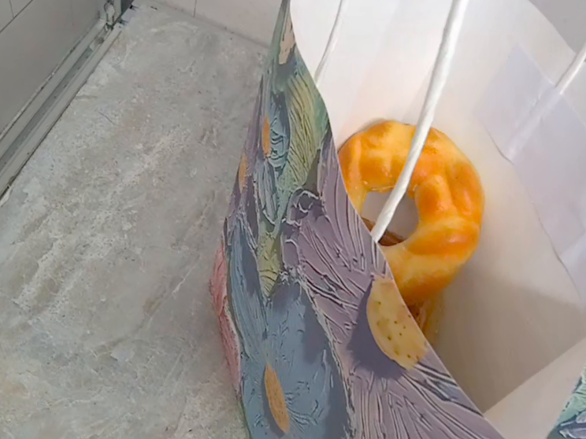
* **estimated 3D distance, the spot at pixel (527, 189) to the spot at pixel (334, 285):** 154 mm
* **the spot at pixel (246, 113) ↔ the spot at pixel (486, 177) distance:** 302 mm
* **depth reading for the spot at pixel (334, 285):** 208 mm
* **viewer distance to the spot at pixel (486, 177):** 328 mm
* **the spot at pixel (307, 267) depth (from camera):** 226 mm
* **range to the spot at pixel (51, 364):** 368 mm
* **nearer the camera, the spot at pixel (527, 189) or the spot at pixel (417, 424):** the spot at pixel (417, 424)
